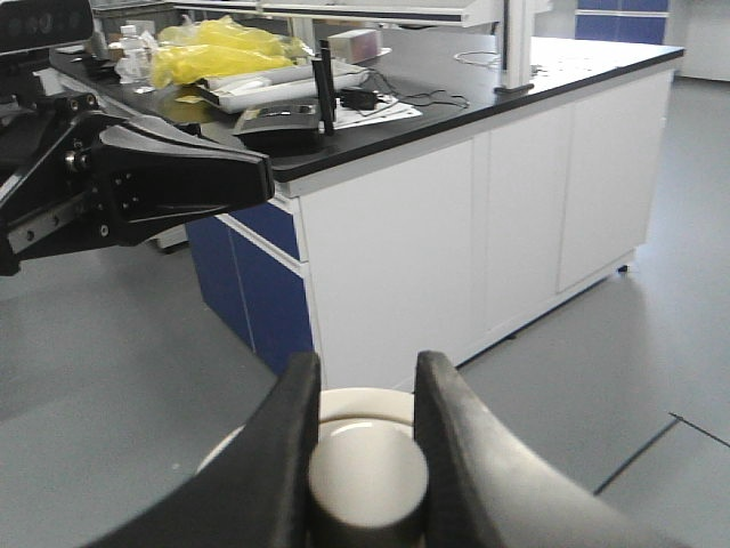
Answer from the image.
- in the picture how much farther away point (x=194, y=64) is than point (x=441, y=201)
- 0.21 metres
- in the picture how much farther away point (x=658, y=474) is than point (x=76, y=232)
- 1.05 metres
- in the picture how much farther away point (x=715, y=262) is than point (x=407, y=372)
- 0.62 metres
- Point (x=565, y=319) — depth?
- 1.87 metres
